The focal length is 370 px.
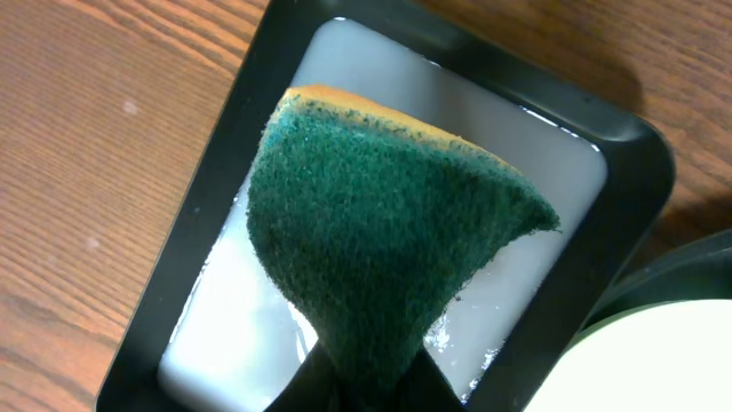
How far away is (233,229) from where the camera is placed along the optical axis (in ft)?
0.723

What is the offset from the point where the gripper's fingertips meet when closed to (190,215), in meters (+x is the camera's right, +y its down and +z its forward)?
(-0.091, -0.029, 0.095)

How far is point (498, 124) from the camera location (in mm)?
193

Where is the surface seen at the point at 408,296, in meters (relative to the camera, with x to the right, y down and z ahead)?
(0.007, 0.016, 0.066)

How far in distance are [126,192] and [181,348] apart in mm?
104

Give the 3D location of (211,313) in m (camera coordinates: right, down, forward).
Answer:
(-0.098, 0.066, 0.229)

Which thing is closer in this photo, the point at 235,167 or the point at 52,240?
the point at 235,167

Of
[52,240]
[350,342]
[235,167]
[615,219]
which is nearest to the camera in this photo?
[350,342]

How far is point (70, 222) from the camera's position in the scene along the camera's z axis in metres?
0.236

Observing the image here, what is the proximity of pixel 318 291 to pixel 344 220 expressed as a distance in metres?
0.014

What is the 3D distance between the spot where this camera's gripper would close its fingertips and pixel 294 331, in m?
0.142

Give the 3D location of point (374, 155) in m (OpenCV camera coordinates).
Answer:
(0.001, -0.009, 0.064)

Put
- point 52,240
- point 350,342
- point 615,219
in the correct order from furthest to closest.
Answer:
point 52,240 > point 615,219 > point 350,342

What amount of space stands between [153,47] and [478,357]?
0.258 meters

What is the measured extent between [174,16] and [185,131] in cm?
6.5

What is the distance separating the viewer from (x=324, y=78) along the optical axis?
203 mm

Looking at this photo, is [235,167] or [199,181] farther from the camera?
[235,167]

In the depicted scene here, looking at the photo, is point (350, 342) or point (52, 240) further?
point (52, 240)

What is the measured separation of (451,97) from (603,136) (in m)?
0.075

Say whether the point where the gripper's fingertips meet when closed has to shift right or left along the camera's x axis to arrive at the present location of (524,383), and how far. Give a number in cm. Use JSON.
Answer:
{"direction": "right", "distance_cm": 7.7}

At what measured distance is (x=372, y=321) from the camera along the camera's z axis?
0.066 metres

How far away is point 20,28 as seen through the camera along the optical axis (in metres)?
0.224

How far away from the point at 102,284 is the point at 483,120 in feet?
0.837

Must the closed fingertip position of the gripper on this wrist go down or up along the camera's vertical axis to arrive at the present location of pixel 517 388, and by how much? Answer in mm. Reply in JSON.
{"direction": "down", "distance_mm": 57}

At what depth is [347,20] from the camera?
196 mm

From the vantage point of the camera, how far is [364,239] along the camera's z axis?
2.56 inches

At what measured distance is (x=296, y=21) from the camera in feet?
0.612
